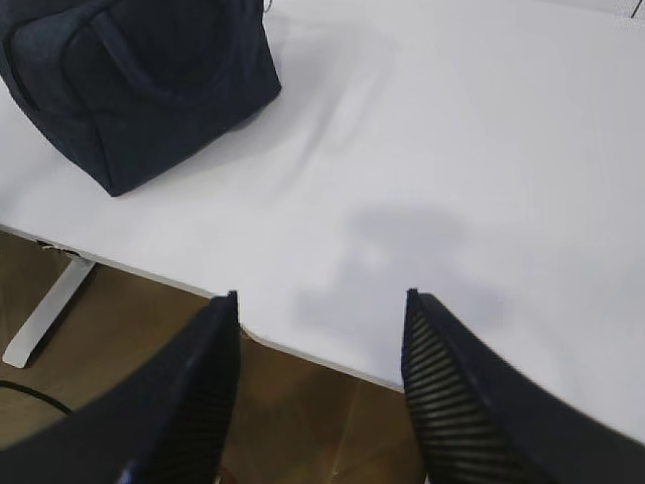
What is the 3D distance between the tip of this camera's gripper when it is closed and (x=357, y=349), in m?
0.29

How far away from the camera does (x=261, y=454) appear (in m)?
1.08

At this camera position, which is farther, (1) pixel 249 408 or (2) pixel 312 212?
(1) pixel 249 408

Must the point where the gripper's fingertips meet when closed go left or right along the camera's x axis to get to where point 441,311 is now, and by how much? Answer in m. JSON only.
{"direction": "right", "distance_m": 0.026}

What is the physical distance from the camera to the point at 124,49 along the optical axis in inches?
15.14

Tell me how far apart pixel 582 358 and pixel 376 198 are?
22.4 cm

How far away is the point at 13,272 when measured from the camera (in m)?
1.37

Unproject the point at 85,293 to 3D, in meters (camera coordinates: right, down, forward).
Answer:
(-0.637, 0.187, 1.324)

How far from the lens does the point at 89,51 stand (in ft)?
1.28

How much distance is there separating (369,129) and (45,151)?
1.143 feet

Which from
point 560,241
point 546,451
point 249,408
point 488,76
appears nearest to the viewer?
point 546,451

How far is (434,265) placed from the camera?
1.465ft

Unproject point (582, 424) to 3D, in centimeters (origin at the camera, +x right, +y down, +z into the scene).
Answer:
(3.6, 2.8, 6.9)

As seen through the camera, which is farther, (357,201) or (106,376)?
(106,376)

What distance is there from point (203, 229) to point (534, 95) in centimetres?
40.5

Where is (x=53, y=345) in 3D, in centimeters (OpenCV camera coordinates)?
(-67.6, 30.4, 124.5)

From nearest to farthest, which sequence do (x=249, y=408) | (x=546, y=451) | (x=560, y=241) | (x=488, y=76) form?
(x=546, y=451) → (x=560, y=241) → (x=488, y=76) → (x=249, y=408)

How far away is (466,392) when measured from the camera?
0.08 m

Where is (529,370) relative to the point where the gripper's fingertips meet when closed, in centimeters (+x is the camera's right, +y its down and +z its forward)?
(16.2, 9.0, 26.9)

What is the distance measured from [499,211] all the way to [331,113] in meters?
0.21

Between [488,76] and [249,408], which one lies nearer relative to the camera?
[488,76]

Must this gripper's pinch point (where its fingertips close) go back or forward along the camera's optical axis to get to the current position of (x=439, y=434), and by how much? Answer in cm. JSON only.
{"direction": "back", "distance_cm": 2.6}

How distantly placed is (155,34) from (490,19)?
1.496ft

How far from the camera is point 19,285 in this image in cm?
134.4

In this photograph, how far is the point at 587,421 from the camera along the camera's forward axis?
70 mm

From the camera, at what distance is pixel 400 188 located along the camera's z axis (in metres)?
0.50

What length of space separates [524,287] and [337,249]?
0.17m
